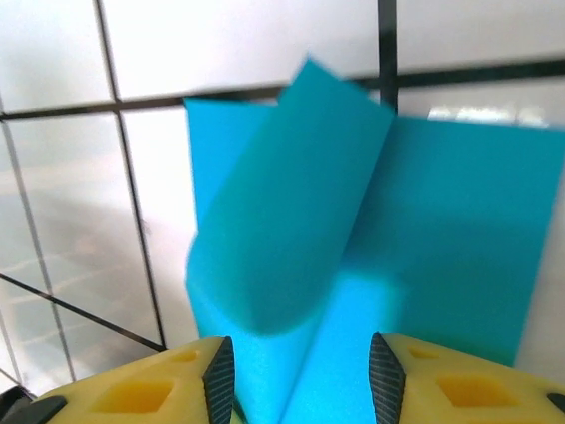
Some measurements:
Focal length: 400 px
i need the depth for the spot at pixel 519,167 ~2.9in
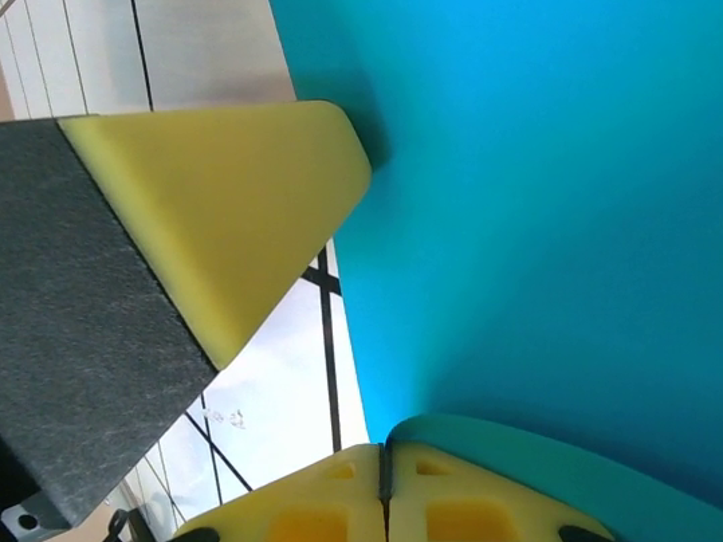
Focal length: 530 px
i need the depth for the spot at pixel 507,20 ~2.6in
